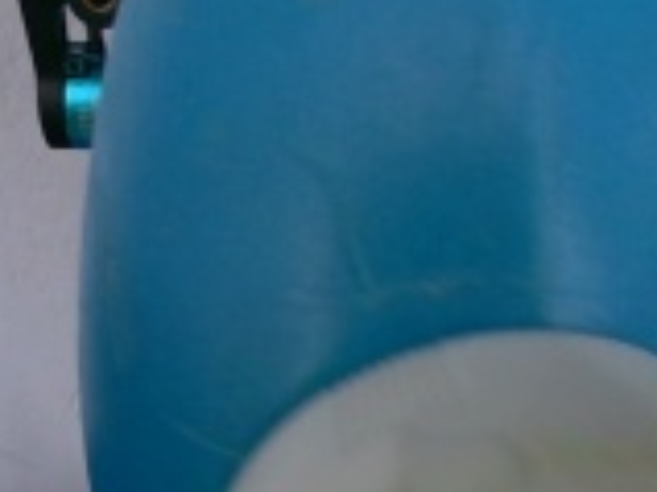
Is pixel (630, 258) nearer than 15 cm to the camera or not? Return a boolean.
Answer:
True
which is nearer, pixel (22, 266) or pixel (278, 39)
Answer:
Pixel (278, 39).
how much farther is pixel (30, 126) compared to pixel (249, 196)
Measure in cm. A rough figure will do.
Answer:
Approximately 19 cm.
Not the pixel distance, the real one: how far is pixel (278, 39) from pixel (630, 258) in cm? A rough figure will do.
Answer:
Approximately 3 cm.
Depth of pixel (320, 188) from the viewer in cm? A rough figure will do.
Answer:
Approximately 6 cm.
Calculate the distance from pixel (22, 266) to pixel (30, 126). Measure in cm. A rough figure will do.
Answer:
Approximately 4 cm.
